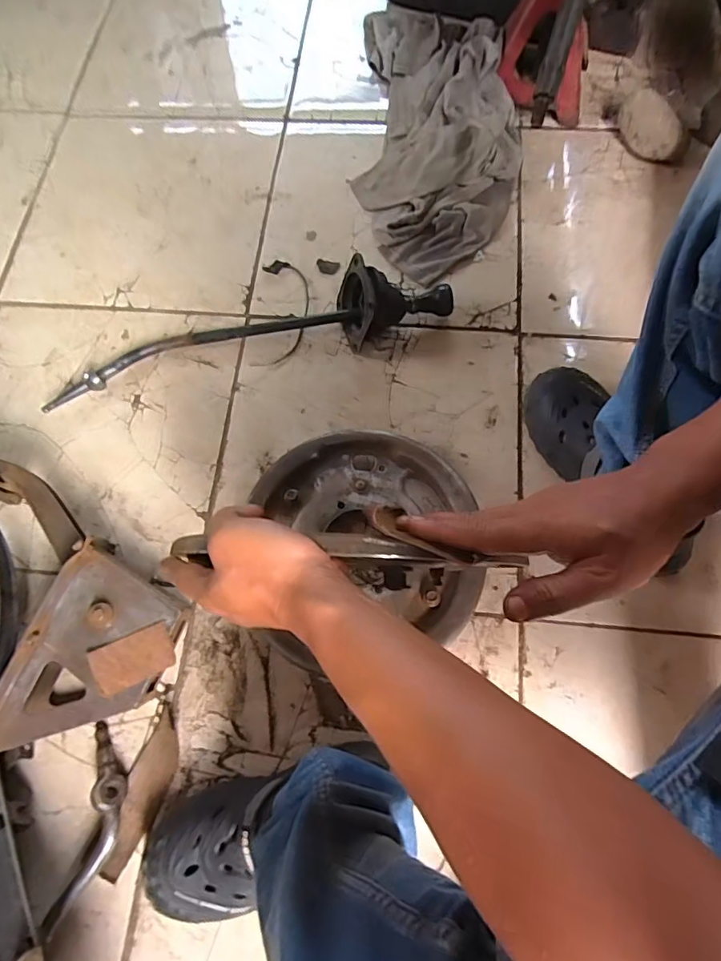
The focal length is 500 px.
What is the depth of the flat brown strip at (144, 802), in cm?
56.8
